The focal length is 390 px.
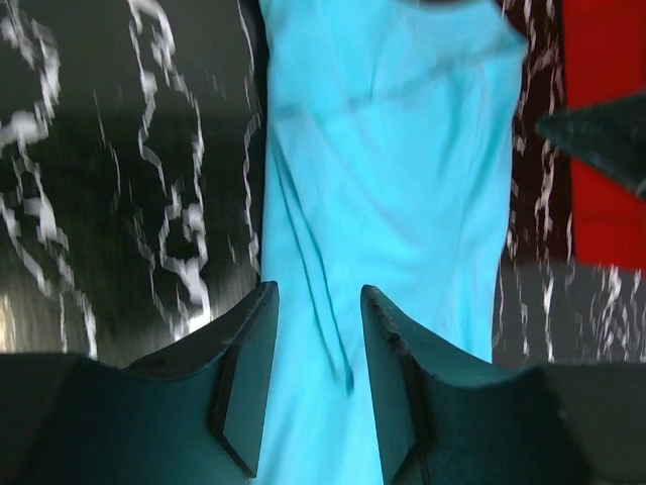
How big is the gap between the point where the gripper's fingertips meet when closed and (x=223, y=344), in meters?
0.06

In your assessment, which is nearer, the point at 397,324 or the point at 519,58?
the point at 397,324

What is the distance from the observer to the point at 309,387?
237 mm

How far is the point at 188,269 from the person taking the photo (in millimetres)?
208

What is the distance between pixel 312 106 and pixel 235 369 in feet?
0.59

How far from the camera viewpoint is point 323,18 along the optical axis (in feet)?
0.75

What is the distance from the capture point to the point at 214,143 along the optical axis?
21.0 centimetres

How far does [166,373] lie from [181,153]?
0.16 meters

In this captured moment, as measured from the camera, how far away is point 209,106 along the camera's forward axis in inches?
8.17

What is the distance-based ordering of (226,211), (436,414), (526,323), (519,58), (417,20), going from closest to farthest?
(436,414) → (226,211) → (417,20) → (519,58) → (526,323)

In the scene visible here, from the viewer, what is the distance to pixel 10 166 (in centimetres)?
16.8

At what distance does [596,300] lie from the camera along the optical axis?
1.362 feet

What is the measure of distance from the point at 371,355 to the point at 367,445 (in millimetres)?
157

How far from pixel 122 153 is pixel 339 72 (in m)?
0.13

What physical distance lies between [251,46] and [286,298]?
0.14 meters

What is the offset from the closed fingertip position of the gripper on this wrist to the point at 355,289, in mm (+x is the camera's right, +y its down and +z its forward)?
(21, 7, 93)

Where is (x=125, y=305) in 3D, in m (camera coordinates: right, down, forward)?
(-0.099, 0.030, 0.194)

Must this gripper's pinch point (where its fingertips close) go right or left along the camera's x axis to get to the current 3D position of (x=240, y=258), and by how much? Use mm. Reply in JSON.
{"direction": "left", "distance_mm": 45}

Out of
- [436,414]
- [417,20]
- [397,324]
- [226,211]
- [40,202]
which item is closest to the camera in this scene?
[436,414]

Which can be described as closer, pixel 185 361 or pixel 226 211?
pixel 185 361

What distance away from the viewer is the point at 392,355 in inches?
3.81

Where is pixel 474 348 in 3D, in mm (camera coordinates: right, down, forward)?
(117, 79, 306)

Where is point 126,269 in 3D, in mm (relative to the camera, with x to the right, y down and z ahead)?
(-98, 11, 193)

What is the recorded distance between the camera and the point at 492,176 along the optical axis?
0.30 m

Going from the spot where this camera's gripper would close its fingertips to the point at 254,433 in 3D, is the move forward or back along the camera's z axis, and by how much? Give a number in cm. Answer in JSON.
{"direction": "back", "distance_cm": 3.5}

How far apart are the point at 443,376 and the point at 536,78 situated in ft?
1.18
